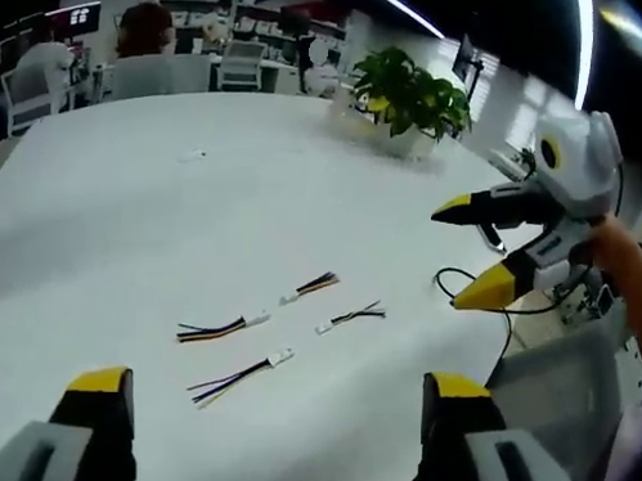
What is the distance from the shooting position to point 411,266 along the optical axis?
0.395m

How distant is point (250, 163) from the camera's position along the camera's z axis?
0.496 m

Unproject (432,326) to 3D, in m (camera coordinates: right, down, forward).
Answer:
(0.147, 0.108, 0.318)

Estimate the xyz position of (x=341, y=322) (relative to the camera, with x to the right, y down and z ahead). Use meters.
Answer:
(0.023, 0.087, 0.284)

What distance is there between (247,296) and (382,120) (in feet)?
2.162

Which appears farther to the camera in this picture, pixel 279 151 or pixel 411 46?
pixel 411 46

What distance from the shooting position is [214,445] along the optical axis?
15.3 centimetres

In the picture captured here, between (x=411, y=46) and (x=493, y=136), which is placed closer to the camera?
(x=493, y=136)

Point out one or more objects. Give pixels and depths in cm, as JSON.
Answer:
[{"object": "round white worktop", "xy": [158, 211], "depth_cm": 32.6}]

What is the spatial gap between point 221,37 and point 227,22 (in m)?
0.344

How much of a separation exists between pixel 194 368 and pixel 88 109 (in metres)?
0.958

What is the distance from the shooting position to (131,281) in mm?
236

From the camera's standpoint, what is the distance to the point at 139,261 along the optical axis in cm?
25.7

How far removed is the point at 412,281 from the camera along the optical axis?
0.372 m

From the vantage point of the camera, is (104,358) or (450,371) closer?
(104,358)

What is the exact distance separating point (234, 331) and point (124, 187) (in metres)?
0.306

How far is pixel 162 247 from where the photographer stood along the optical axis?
0.283 metres

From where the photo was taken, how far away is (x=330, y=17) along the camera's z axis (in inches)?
167.83
